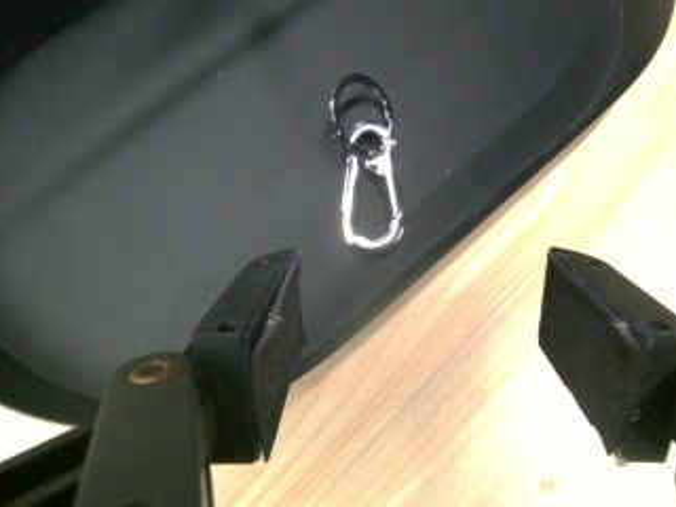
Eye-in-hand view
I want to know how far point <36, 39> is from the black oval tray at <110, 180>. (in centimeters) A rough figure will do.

6cm.

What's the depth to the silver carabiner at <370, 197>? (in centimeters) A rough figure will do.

17cm.

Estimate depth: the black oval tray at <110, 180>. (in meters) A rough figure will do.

0.17m.

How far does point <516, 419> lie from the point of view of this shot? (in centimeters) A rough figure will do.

17cm.

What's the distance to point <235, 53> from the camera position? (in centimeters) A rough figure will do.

18cm.

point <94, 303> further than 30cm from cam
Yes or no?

No.

